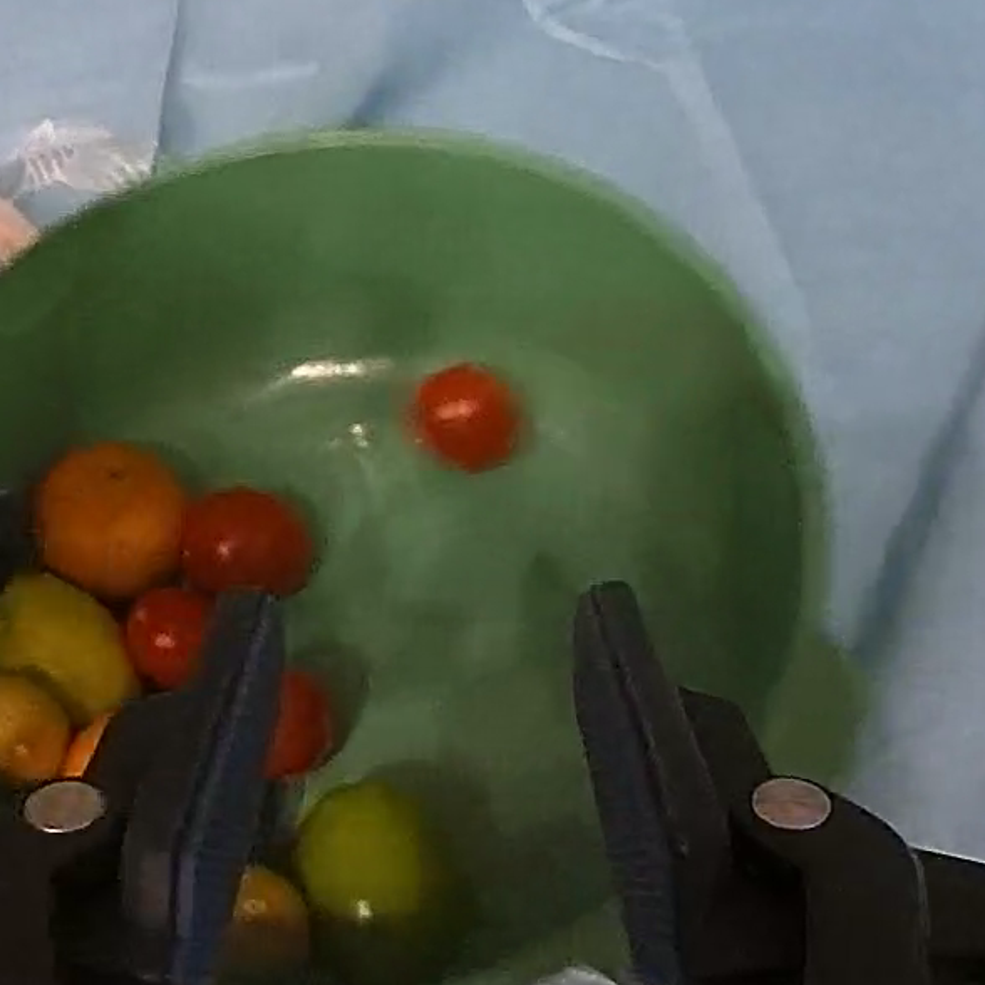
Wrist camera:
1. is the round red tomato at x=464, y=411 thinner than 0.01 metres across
No
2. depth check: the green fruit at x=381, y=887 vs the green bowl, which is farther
The green bowl
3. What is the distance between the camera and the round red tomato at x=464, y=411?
~0.266 metres
